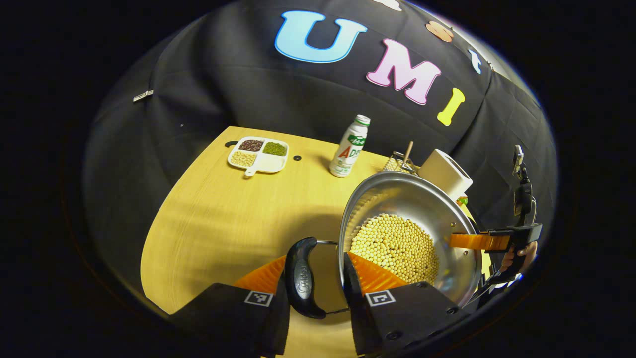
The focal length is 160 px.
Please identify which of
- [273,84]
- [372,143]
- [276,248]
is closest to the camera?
[276,248]

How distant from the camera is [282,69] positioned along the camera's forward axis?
1.394ft

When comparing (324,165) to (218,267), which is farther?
(324,165)

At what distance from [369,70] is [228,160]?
24.79 inches

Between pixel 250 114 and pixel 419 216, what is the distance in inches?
25.37

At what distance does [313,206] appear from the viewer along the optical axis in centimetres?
35.8

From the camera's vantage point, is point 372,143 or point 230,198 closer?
point 230,198

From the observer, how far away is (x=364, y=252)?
0.19 meters

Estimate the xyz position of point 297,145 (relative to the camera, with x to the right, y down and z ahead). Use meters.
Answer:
(-0.073, -0.147, 0.551)

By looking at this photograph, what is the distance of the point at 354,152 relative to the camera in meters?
0.41

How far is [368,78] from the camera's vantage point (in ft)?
1.60

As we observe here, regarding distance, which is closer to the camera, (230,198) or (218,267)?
(218,267)

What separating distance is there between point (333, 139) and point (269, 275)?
67.4 centimetres

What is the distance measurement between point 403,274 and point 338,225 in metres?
0.19

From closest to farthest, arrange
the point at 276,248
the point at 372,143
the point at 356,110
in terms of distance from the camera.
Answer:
the point at 276,248 → the point at 356,110 → the point at 372,143

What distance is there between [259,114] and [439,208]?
0.65 m

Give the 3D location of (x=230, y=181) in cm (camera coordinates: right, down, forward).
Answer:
(-20.6, 0.0, 33.5)

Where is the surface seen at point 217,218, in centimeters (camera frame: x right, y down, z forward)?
(-19.4, 8.0, 25.4)

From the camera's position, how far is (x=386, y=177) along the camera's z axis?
0.21 m

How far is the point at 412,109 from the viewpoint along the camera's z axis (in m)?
0.60

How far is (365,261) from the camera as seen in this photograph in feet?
0.37

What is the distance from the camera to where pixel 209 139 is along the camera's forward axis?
21.20 inches

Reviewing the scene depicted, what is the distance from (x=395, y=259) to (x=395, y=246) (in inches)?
0.99
